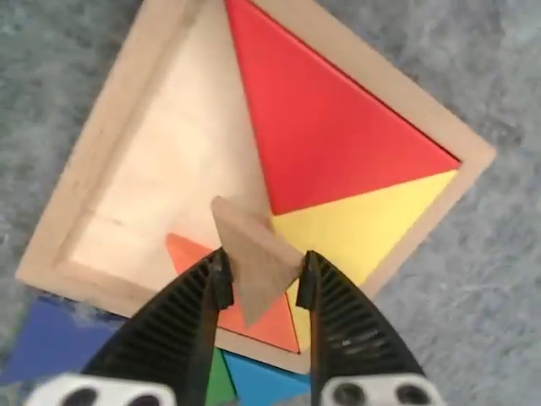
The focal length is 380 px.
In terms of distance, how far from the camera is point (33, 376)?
147mm

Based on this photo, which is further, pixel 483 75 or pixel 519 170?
pixel 519 170

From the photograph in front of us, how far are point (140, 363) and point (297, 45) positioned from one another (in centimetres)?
9.2

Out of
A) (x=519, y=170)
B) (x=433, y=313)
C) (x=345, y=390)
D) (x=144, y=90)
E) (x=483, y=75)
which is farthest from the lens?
(x=433, y=313)

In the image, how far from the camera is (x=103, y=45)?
0.355 ft

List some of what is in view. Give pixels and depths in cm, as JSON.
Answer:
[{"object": "tray floor", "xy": [170, 169], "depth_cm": 12.7}, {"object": "yellow triangle", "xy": [355, 223], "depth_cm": 14.0}, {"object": "red triangle", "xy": [321, 136], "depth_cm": 12.4}]

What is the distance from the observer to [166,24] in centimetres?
10.1

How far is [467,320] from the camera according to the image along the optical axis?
0.665 ft

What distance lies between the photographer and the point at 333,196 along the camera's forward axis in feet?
0.44

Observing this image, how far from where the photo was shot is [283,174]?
0.13 metres

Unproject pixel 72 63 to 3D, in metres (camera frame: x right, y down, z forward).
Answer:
(-0.054, -0.038, 0.108)

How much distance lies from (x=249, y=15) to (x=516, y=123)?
11.7cm

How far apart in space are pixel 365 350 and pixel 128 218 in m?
0.09

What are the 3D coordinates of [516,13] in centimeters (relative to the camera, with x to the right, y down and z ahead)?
(8.7, -6.4, 13.2)

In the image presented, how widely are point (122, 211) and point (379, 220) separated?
0.09 meters

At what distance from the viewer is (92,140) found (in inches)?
4.33

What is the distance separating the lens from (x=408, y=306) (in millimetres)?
187

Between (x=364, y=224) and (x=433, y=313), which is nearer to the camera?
(x=364, y=224)
